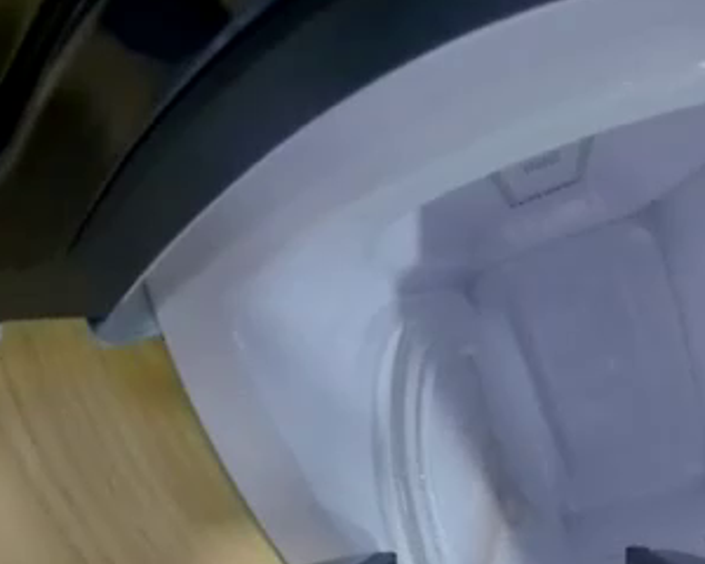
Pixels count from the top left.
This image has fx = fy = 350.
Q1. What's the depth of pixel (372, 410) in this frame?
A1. approximately 12.6 cm

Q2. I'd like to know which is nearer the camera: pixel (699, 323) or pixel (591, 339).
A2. pixel (699, 323)

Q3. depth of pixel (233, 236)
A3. approximately 9.1 cm

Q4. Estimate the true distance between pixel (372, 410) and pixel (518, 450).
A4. approximately 18.5 cm

